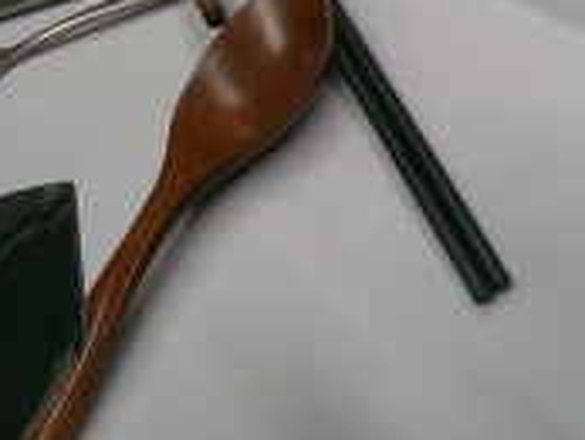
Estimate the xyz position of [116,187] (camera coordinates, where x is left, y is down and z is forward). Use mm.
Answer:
(46, -9, 201)

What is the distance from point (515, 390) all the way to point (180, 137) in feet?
0.337

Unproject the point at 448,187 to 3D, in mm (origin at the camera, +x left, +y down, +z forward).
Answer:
(-36, -8, 168)

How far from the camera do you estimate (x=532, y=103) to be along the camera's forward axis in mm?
182

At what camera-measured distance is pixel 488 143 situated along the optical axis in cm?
17.8

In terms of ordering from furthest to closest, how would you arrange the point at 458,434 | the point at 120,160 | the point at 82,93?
the point at 82,93 > the point at 120,160 > the point at 458,434

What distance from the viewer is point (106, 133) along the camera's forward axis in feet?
0.706

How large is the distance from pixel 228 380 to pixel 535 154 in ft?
0.288

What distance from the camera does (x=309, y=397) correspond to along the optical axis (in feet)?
0.495

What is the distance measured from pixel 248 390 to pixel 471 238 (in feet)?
0.186

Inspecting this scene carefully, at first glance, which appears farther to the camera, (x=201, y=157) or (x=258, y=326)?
(x=201, y=157)

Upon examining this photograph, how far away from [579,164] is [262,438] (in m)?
0.093

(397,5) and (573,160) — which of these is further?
(397,5)

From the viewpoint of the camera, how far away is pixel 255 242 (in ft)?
0.585

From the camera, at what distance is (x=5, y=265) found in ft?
0.247

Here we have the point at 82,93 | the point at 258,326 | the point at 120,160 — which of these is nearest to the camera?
the point at 258,326

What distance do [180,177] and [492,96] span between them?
3.23 inches

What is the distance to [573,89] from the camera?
0.181 m

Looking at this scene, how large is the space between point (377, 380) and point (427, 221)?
0.130 ft

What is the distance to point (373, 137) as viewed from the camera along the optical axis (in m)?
0.189

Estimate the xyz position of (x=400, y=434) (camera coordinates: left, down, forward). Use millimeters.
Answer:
(-21, 40, 141)

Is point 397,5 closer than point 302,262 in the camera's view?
No

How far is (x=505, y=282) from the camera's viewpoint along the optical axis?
0.152 metres
